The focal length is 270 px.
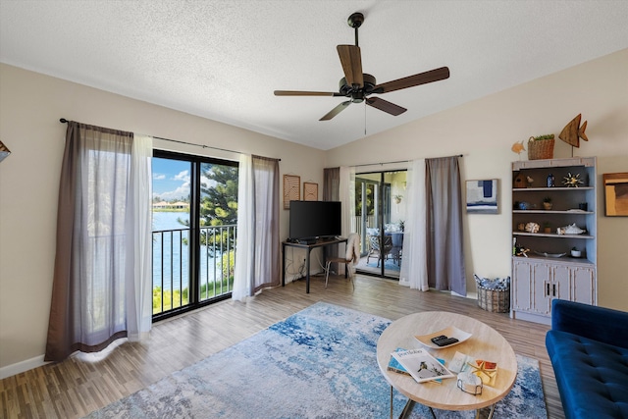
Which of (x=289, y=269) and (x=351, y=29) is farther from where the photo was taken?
(x=289, y=269)

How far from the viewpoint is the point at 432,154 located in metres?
4.34

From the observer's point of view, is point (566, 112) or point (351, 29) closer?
point (351, 29)

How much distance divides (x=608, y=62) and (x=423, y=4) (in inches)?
109

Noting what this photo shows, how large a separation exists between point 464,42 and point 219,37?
225 centimetres

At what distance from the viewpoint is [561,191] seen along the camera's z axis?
345cm

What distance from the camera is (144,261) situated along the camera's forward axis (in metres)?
2.85

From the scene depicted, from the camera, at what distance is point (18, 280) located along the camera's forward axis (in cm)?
221

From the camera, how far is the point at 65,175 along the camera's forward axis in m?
2.33

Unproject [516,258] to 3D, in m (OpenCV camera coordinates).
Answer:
(2.49, 0.60, 3.32)

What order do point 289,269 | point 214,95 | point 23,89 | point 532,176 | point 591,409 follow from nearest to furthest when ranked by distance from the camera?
point 591,409, point 23,89, point 214,95, point 532,176, point 289,269

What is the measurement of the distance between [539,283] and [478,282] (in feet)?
2.21

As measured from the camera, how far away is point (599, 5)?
2289mm

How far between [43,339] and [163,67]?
257cm

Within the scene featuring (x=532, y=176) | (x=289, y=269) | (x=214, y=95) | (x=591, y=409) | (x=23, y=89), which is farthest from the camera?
(x=289, y=269)

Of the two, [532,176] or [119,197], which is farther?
[532,176]

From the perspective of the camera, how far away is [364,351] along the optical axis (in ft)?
8.23

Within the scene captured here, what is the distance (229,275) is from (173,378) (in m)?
1.97

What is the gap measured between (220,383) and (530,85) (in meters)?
4.87

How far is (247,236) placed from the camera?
3.91 m

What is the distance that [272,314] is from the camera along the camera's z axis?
3.40m

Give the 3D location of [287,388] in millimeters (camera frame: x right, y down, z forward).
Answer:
(-195, 1340, 2027)

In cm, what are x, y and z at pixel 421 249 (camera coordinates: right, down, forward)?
(172, 64, 432)
